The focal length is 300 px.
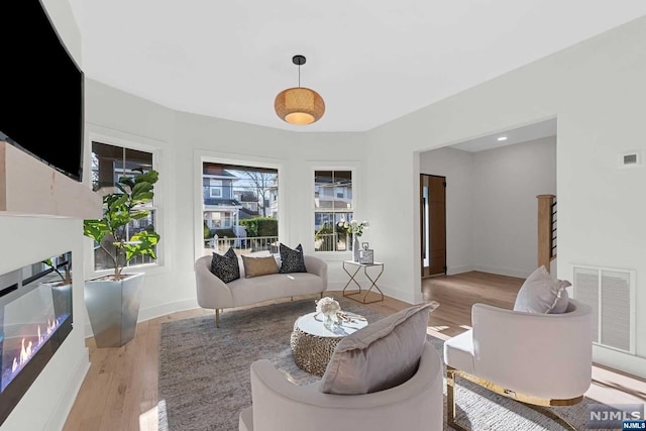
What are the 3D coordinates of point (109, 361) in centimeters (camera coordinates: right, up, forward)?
(-193, -133, 276)

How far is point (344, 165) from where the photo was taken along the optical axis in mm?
5395

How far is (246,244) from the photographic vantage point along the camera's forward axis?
5.05 metres

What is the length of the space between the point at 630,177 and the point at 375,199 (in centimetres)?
315

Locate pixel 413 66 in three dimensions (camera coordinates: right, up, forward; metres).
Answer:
(0.92, 1.52, 3.11)

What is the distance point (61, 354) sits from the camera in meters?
2.05

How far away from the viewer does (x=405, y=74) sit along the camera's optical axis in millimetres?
3285

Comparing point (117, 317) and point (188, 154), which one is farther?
point (188, 154)

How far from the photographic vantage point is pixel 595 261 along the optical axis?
8.78ft

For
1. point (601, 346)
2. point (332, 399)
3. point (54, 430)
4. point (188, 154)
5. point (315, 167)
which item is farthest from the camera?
point (315, 167)

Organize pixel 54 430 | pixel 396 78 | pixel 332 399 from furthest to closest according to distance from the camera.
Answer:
1. pixel 396 78
2. pixel 54 430
3. pixel 332 399

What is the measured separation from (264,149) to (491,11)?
11.6 ft

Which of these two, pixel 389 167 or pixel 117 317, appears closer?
pixel 117 317

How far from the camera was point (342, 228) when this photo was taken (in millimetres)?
5504

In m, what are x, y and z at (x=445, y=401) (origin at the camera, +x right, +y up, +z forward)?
(0.89, -1.34, 2.20)

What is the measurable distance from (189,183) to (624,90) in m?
4.78

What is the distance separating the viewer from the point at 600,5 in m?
2.26

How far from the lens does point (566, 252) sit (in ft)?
9.36

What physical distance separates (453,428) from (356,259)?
3.10 meters

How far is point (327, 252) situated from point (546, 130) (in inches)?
170

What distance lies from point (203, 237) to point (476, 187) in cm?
599

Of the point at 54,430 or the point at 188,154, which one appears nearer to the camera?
the point at 54,430

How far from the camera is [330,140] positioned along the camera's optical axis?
5.37m
